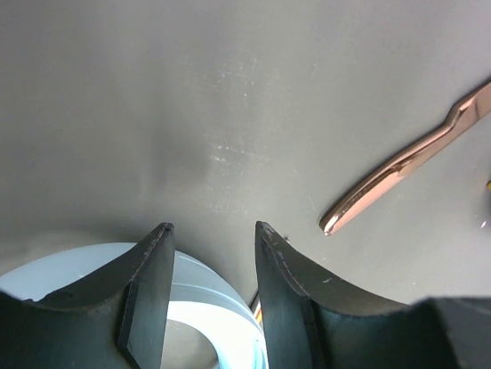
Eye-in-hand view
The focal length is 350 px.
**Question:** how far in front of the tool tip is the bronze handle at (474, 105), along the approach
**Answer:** approx. 0.083 m

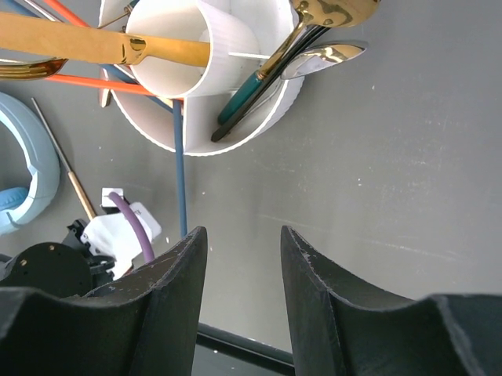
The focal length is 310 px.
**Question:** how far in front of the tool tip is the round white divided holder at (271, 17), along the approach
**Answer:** approx. 0.186 m

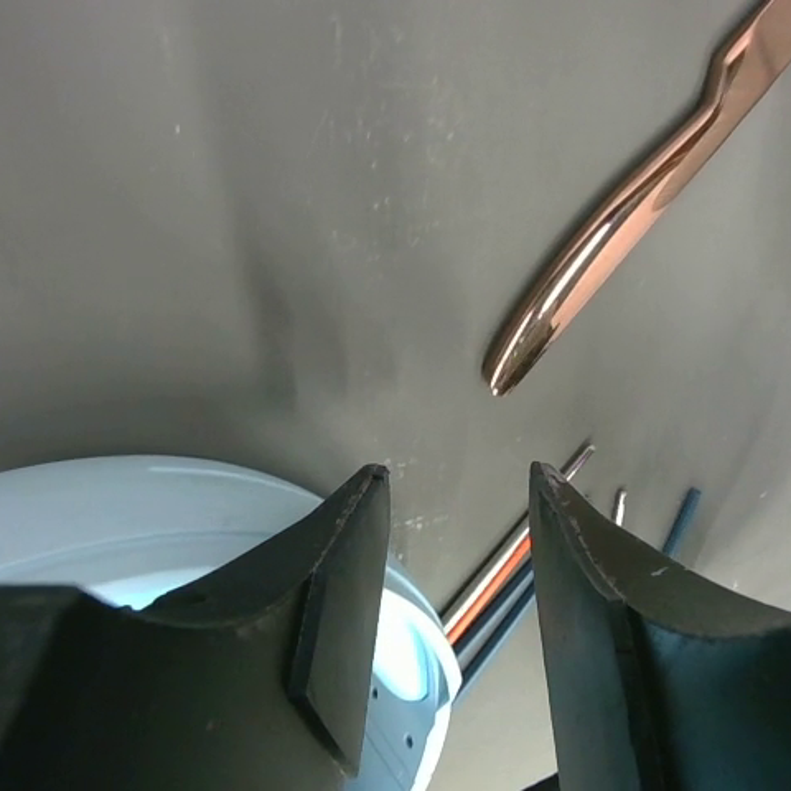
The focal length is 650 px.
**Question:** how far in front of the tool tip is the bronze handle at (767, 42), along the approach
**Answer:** approx. 0.095 m

